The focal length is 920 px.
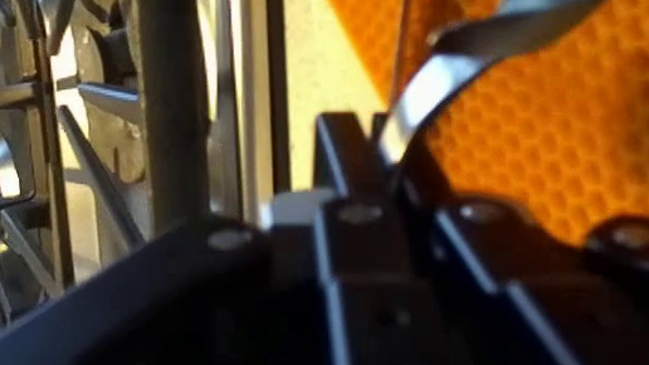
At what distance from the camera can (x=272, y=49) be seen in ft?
0.961

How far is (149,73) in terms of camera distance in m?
0.290

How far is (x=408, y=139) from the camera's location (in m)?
0.161

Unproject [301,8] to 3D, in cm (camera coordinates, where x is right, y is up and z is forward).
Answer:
(-0.7, 5.4, 28.1)

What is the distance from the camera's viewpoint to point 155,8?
11.14 inches

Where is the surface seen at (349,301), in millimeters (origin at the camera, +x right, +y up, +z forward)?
(2, -13, 106)

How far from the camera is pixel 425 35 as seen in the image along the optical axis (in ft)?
0.722

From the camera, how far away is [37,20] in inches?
16.89

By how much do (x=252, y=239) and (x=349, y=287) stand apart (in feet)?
0.067

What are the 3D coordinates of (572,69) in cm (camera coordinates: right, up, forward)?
(4.8, 2.3, 18.8)

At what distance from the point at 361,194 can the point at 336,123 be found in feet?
0.091

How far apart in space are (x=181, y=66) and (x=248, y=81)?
0.022m

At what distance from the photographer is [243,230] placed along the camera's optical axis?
0.416 ft

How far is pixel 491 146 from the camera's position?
212mm

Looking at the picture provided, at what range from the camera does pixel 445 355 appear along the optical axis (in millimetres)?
98

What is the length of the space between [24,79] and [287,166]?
28.5 cm
